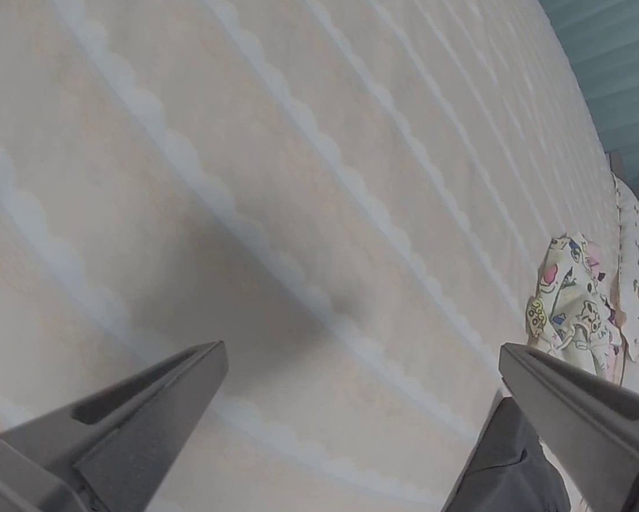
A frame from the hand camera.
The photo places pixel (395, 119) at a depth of 22.0 centimetres.
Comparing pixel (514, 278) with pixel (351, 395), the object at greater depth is pixel (514, 278).
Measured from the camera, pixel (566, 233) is 43.5 centimetres away.
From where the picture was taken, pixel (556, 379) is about 6.1 centimetres away.
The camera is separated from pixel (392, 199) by 21.6 centimetres.
